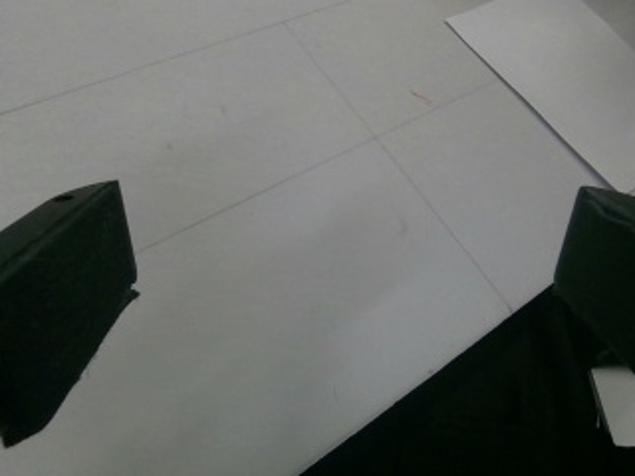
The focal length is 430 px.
- Do you think the spot at <497, 332> or the spot at <56, 248> is closer to the camera?
[A] the spot at <56, 248>
[B] the spot at <497, 332>
- [A] the spot at <56, 248>
- What depth does the camera see the spot at <570, 165> at?
[A] 44 cm
[B] 24 cm
- [B] 24 cm
- Please tell me the depth of the spot at <507, 320> as seen from the camera.
[A] 20 cm
[B] 6 cm
[C] 34 cm
[D] 11 cm
- [A] 20 cm
- Depth-wise, how much farther is the spot at <479, 225> than the spot at <205, 336>?
[A] 3 cm
[B] 4 cm
[C] 11 cm
[D] 7 cm
- [B] 4 cm
- How far away does the spot at <542, 431> sit from the point where this was shot?
[A] 4 cm
[B] 9 cm
[C] 18 cm
- [C] 18 cm
- Kindly provide the distance between the spot at <507, 320> and the spot at <497, 332>. Round it.
- 1 cm
